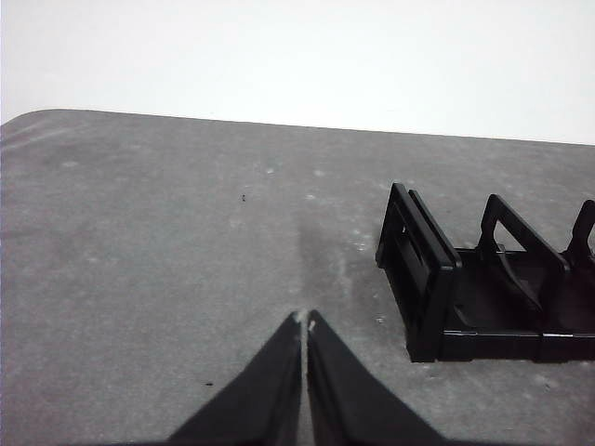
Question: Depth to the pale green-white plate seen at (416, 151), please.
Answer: The camera can't see the pale green-white plate from here.

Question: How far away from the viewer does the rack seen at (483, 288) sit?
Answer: 35.2 cm, roughly.

